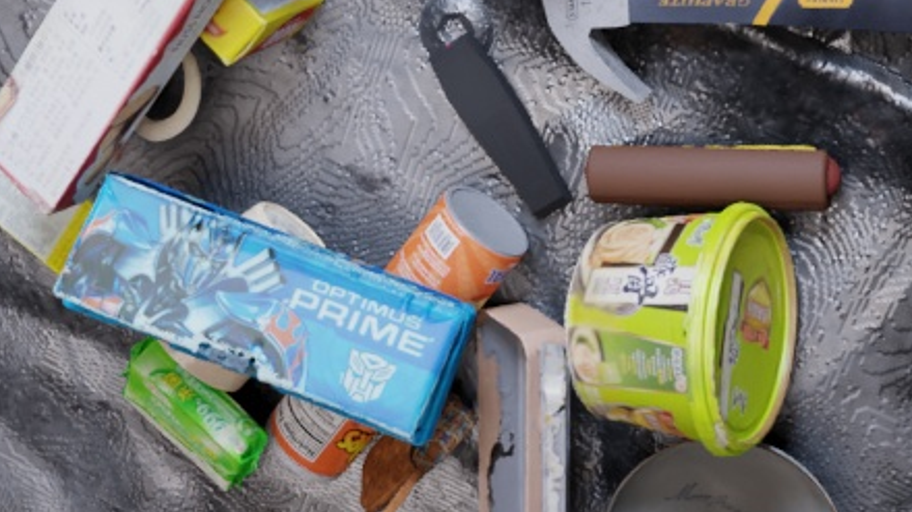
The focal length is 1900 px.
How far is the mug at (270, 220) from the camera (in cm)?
123.2
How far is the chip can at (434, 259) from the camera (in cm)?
121.2
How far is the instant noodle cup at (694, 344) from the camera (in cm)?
111.4
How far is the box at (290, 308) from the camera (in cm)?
114.7
